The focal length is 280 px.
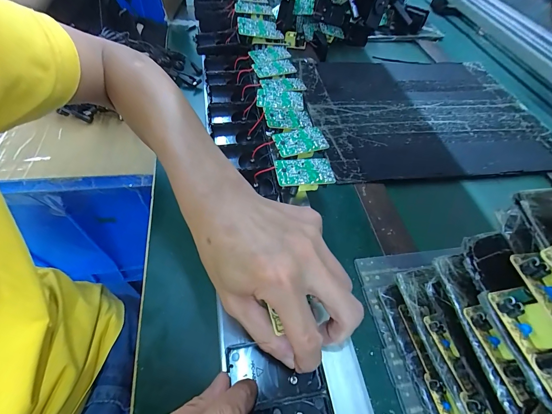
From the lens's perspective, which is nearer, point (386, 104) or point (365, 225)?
point (365, 225)

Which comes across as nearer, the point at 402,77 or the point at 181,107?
the point at 181,107

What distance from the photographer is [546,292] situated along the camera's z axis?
162mm

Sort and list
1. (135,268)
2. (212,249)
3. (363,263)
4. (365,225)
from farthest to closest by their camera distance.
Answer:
1. (135,268)
2. (365,225)
3. (363,263)
4. (212,249)

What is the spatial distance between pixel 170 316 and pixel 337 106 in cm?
45.0

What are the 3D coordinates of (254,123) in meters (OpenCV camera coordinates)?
(-0.030, -0.114, 0.375)

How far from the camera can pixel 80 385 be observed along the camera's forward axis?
323mm

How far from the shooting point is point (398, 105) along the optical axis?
54.4 centimetres

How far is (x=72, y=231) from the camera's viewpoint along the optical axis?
1.613ft

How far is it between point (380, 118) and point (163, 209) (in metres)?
0.408

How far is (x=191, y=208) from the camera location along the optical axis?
20.6cm

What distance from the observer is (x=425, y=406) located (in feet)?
0.824

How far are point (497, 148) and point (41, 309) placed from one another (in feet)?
2.322

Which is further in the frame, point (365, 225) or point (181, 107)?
point (365, 225)

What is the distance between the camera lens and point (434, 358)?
246mm

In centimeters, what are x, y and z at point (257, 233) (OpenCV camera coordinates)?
(-1.2, 1.8, 18.6)

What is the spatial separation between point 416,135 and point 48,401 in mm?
629

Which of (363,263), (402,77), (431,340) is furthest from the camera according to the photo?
(402,77)

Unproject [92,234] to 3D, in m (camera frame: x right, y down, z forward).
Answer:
(-0.349, 0.053, 0.523)

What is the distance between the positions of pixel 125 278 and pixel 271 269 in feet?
2.100

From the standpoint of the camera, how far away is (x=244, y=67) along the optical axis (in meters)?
0.447

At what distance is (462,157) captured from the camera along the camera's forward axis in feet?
1.573

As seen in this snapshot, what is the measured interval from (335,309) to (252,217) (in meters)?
0.083
